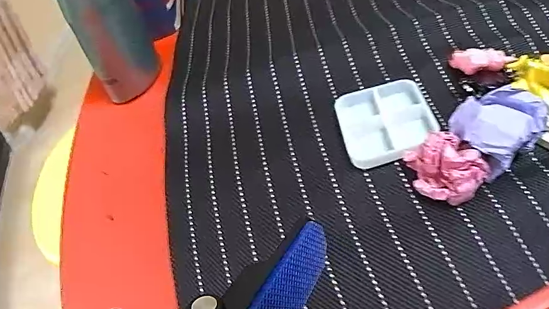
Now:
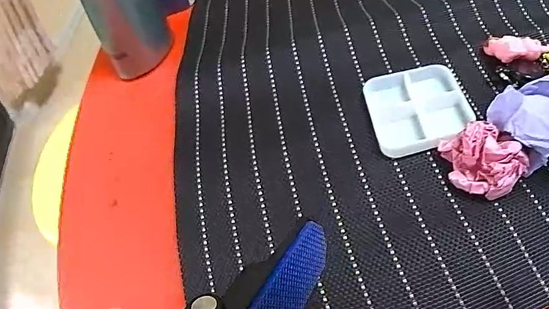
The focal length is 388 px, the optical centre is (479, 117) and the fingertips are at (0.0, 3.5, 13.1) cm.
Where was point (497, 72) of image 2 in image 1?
[461, 83]
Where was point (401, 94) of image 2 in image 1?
[371, 108]
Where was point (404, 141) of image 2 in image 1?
[373, 153]
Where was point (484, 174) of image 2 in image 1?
[445, 181]
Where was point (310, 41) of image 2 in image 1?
[288, 61]
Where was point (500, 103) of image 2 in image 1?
[460, 114]
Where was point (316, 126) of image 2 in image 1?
[293, 141]
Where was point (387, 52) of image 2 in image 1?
[359, 69]
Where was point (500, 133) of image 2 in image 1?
[460, 142]
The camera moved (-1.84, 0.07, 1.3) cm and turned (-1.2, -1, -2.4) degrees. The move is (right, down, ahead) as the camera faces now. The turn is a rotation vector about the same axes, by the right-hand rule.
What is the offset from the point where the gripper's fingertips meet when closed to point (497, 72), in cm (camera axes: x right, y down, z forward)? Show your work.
Same point in image 1: (461, 83)
Lens distortion: small
Without the rotation = (461, 83) rotated by (1.2, 1, 2.4) degrees = (469, 74)
Parallax in x = 469 - 497 = -28 px
Pixels from centre = 469 - 479 = -10 px
Depth = (focal length · move right - pixels from centre · move ahead) / parallax = (388 · (-1.84) - (-10) · 1.3) / (-28) = (-713.92 - (-13)) / (-28) = -700.92 / (-28) = 25.0 cm
Right of the camera = (x - centre x) · depth / focal length = (497 - 479) · 25.0 / 388 = 1.2 cm
Down from the camera = (y - centre y) · depth / focal length = (72 - 117) · 25.0 / 388 = -2.9 cm
Offset = (right, down, depth) - fingertips = (1.2, -2.9, 25.0) - (0.0, 3.5, 13.1) = (1.2, -6.4, 11.9) cm
Between the fingers? no
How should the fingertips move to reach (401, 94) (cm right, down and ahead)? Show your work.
Same point in image 1: (371, 108)
Lens distortion: too large to triangulate
Estimated depth ≈ 23.7 cm
Right of the camera = (x - centre x) · depth / focal length = (401 - 479) · 23.7 / 388 = -4.8 cm
Down from the camera = (y - centre y) · depth / focal length = (94 - 117) · 23.7 / 388 = -1.4 cm
Offset = (right, down, depth) - fingertips = (-4.8, -1.4, 23.7) - (0.0, 3.5, 13.1) = (-4.8, -4.9, 10.6) cm
Between the fingers? no
